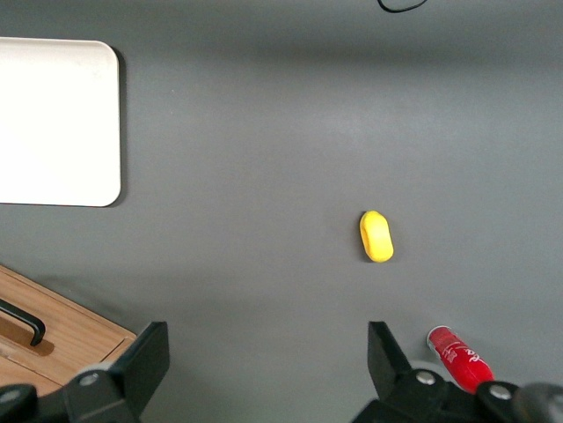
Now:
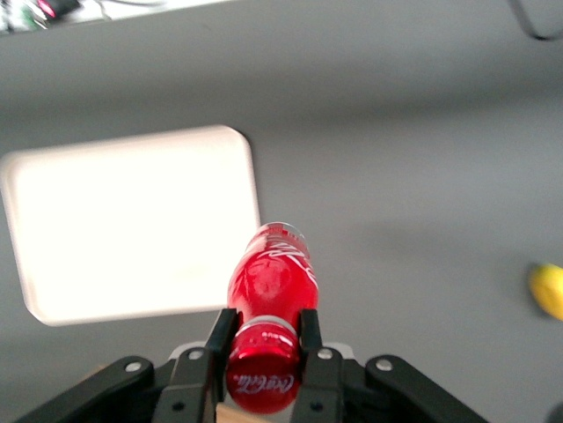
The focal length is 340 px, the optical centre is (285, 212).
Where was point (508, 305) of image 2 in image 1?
[332, 247]
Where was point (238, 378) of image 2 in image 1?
moved
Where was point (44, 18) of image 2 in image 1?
out of view
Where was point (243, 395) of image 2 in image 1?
moved
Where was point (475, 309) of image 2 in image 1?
[303, 247]
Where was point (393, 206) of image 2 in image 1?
[241, 142]
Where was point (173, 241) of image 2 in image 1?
[41, 143]
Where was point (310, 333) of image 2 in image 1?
on the gripper
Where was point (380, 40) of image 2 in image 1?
out of view
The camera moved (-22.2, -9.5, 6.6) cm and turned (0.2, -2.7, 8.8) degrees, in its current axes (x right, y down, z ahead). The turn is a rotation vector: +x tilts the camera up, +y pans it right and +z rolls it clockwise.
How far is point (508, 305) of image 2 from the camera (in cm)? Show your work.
In image 1: (332, 247)
Lens distortion: small
Corrected for the turn = (332, 247) rotated by (-0.2, 2.7, -8.8) degrees = (353, 240)
Parallax in x = 353 - 508 = -155 px
Pixels from centre = 353 - 285 = 68 px
Depth = (focal length * move right - pixels from centre * move ahead) / parallax = (340 * (-22.2) - 68 * 6.6) / (-155) = (-7548 - 448.8) / (-155) = -7996.8 / (-155) = 51.6 cm
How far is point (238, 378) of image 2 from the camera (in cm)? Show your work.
In image 1: it moved, so can't triangulate
Depth ≈ 11.1 cm
